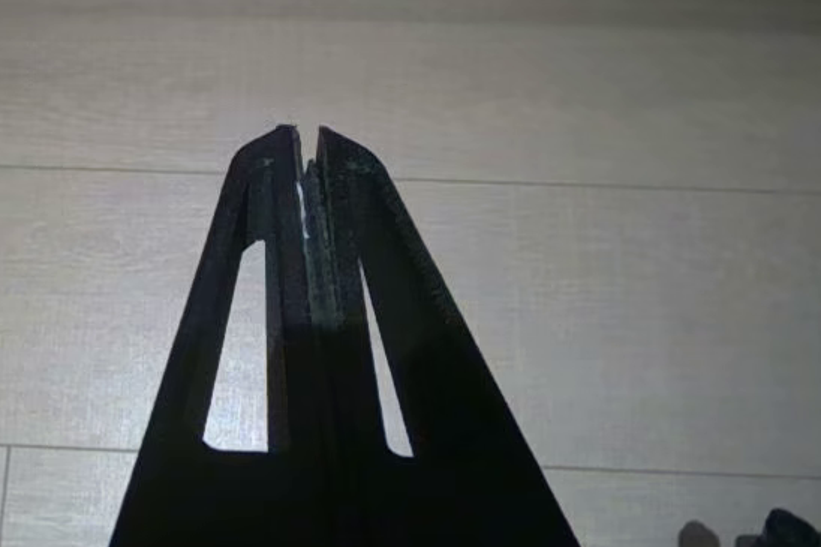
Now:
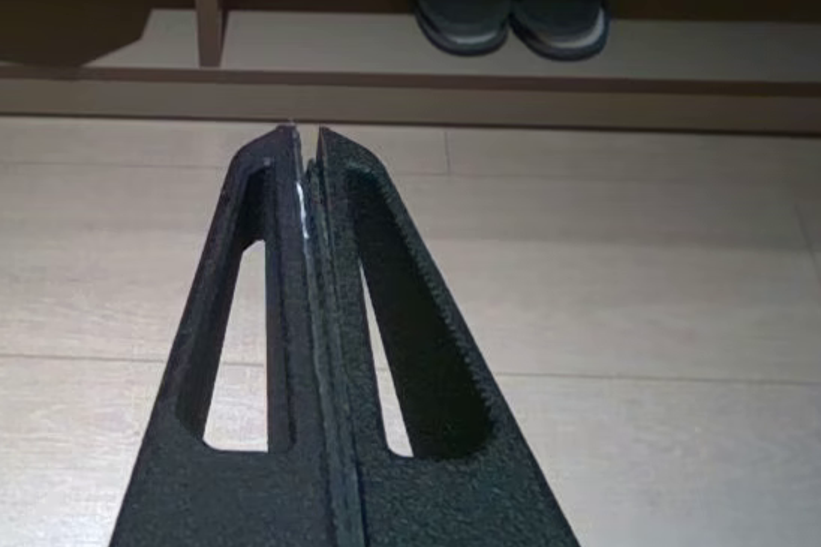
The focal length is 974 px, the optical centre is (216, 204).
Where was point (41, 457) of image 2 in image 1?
[23, 281]
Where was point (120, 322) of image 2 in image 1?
[105, 126]
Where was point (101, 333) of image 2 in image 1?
[84, 139]
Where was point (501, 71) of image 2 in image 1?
out of view
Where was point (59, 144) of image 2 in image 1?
out of view
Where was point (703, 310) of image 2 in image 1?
[766, 110]
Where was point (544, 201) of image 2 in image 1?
out of view
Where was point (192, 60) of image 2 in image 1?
out of view
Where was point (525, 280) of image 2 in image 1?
[566, 75]
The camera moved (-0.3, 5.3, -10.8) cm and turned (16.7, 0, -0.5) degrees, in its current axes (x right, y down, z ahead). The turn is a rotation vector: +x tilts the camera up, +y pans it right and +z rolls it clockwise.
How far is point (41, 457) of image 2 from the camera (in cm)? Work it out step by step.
Same point in image 1: (23, 281)
Lens distortion: small
Corrected for the turn = (23, 281) rotated by (-16.7, 0, 0.5) degrees = (8, 580)
Shift in y = 580 - 457 = 123 px
Pixels from centre = 580 - 204 = 376 px
Depth = (focal length × move down - pixels from centre × move ahead) / shift = (974 × 5.3 - 376 × (-10.8)) / 123 = (5162.2 - (-4060.8)) / 123 = 9223 / 123 = 75.0 cm
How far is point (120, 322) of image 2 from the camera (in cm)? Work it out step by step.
Same point in image 1: (105, 126)
Lens distortion: small
Corrected for the turn = (105, 126) rotated by (-16.7, 0, 0.5) degrees = (102, 412)
Shift in y = 412 - 322 = 90 px
Pixels from centre = 412 - 204 = 208 px
Depth = (focal length × move down - pixels from centre × move ahead) / shift = (974 × 5.3 - 208 × (-10.8)) / 90 = (5162.2 - (-2246.4)) / 90 = 7408.6 / 90 = 82.3 cm
